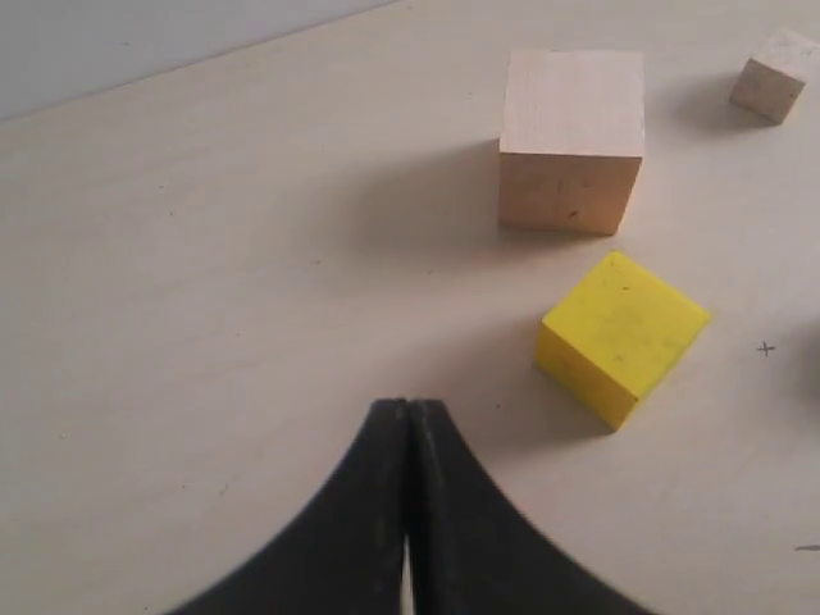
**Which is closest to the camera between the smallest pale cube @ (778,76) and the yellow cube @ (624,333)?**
The yellow cube

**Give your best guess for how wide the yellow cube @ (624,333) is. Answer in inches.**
2.3 inches

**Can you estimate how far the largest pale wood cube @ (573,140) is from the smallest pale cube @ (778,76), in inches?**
6.8 inches

